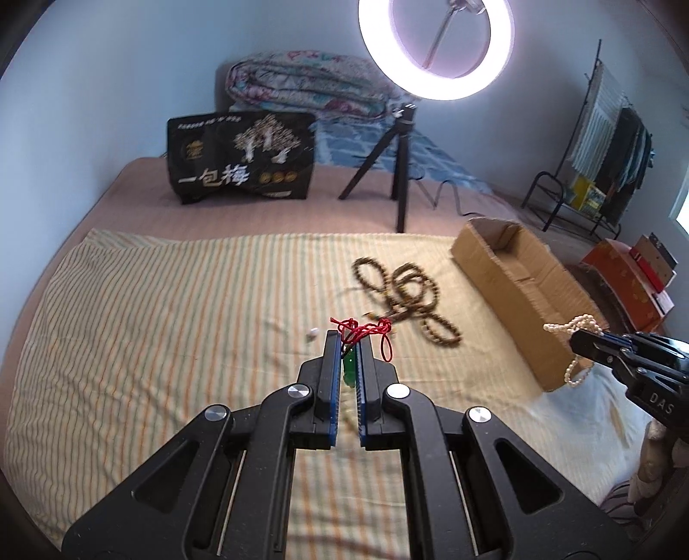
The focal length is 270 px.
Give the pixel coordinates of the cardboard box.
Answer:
(556, 319)

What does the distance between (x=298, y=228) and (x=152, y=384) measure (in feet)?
0.886

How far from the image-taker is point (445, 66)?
278mm

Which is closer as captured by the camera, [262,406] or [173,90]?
[262,406]

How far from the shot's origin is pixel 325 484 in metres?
0.147

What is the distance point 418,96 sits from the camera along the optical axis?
309 mm

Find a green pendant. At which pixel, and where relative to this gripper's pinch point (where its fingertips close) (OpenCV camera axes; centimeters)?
[348, 371], offset (0.2, 1.2, -1.0)

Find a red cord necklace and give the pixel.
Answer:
[364, 330]

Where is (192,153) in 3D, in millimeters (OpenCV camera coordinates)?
(-223, -173, 314)

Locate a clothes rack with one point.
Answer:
(603, 151)

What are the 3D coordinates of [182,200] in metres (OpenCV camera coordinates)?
(-0.264, -0.116, 0.362)

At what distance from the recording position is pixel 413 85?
0.292m

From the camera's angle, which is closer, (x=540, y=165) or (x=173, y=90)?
(x=173, y=90)

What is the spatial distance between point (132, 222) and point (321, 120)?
91.0cm

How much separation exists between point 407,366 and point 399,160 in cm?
29.6

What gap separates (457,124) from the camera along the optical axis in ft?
4.977

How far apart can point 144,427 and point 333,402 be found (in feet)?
0.611

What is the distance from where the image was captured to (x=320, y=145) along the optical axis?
0.719 meters

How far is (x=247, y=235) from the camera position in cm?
33.1

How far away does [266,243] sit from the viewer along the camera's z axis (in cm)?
32.1

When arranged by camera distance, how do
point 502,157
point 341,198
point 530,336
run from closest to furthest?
1. point 530,336
2. point 341,198
3. point 502,157
